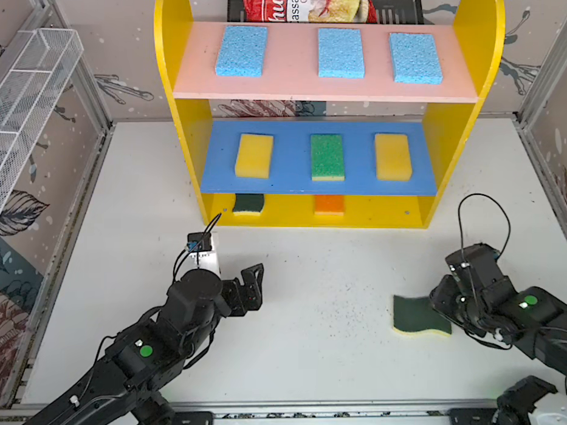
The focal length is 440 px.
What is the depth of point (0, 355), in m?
0.847
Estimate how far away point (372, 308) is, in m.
0.892
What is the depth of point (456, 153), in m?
0.812
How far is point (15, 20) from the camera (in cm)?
92.4
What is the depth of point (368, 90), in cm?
72.0
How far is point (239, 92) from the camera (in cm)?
71.3
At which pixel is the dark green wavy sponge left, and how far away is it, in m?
(243, 201), 1.027 m
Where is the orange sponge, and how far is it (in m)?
(325, 204), 1.025 m
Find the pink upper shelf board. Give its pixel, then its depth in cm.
(291, 72), 74.0 cm
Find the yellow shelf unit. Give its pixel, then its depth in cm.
(293, 125), 127.1 cm
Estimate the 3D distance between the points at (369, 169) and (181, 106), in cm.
41.7
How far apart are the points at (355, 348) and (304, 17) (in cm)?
65.9
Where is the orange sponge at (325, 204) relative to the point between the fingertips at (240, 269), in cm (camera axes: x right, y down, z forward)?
17.1, -9.4, 21.8
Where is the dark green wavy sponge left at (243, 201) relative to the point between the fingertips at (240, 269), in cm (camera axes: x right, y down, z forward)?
-1.8, -10.1, 21.9
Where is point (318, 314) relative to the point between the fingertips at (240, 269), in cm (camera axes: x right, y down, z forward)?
14.7, 10.9, 7.6
